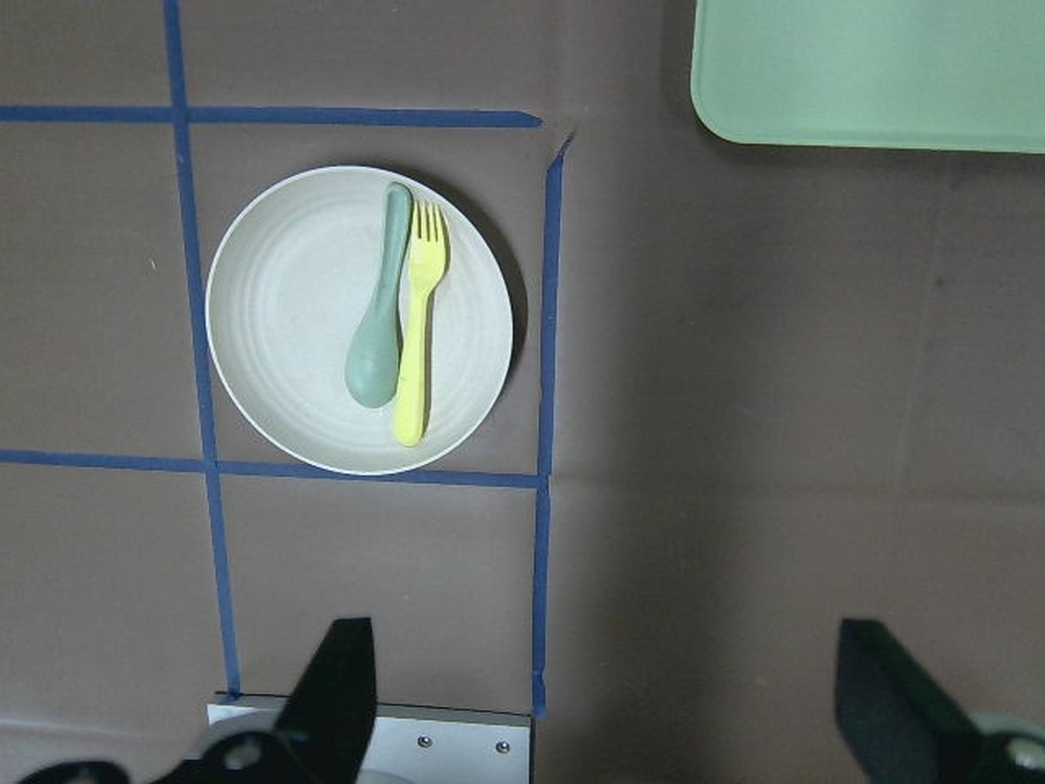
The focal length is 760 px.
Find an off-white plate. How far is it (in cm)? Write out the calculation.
Position in the image: (291, 281)
Edge pixels: (359, 167), (359, 472)
Size in pixels = 472 - 167 = 305 px
Real size ≈ 20.3 cm
Depth = focal length × real size / size in pixels = 760 × 20.3 / 305 = 50.6 cm
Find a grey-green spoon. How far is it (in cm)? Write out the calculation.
Position in the image: (371, 366)
Edge pixels: (367, 405), (389, 186)
Size in pixels = √((389 - 367)² + (405 - 186)²) = 220 px
Real size ≈ 14.7 cm
Depth = focal length × real size / size in pixels = 760 × 14.7 / 220 = 50.8 cm
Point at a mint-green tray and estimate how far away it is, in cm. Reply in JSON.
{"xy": [938, 74], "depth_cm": 44.5}
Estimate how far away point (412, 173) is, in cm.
48.7
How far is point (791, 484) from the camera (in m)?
0.52
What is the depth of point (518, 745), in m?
0.58
